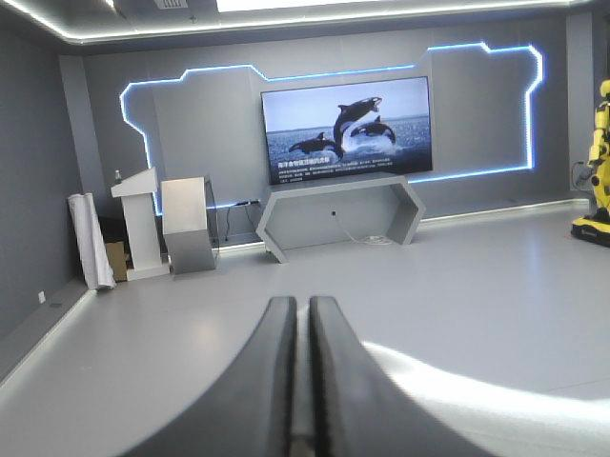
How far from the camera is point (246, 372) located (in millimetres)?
83

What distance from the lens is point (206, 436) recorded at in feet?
0.207
